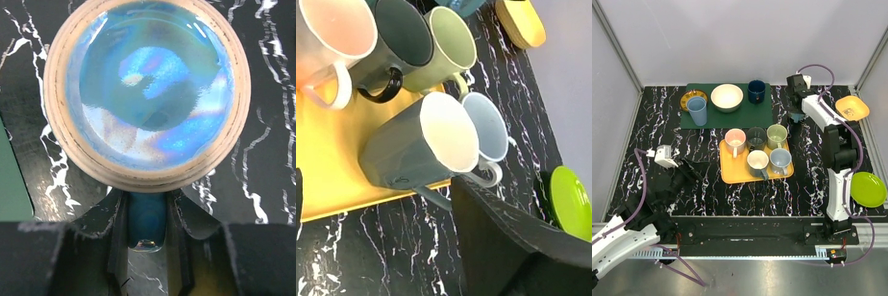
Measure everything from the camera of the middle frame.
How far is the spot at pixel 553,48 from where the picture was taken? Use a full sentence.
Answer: The distance between the lens and the spot at pixel 553,48 is 89.9 centimetres.
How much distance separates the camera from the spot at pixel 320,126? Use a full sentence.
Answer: The picture puts the spot at pixel 320,126 at a depth of 38.5 centimetres.
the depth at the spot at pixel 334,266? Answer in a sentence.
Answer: The camera's distance to the spot at pixel 334,266 comes out to 35.3 centimetres.
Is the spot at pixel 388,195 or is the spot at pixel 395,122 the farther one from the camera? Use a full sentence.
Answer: Between the spot at pixel 388,195 and the spot at pixel 395,122, the object deeper in the scene is the spot at pixel 388,195.
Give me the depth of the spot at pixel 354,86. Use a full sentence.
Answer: The z-distance from the camera to the spot at pixel 354,86 is 42.6 centimetres.
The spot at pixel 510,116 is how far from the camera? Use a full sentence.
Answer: As far as I can tell, the spot at pixel 510,116 is 71.8 centimetres from the camera.
